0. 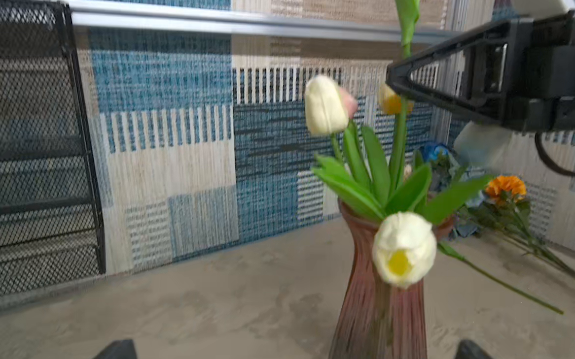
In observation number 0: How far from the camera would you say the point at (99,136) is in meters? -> 0.517
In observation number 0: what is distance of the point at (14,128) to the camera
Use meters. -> 0.457
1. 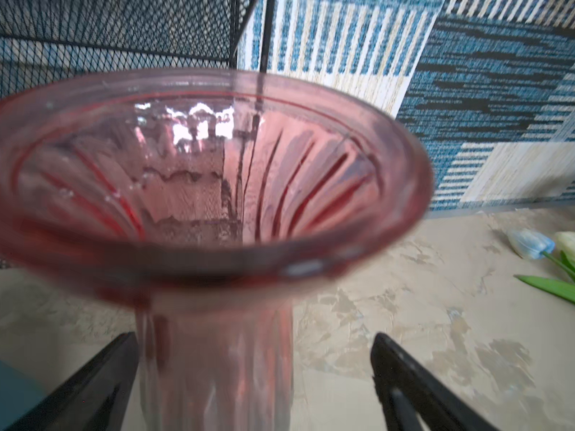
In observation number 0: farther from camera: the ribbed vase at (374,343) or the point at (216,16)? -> point at (216,16)
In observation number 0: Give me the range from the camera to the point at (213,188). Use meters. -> 0.631
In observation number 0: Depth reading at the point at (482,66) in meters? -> 0.224
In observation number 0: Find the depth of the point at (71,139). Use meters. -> 0.485
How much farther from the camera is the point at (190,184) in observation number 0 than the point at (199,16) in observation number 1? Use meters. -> 0.397
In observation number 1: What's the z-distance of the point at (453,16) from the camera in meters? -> 0.297
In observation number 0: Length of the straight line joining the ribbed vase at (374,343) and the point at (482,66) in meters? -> 0.227
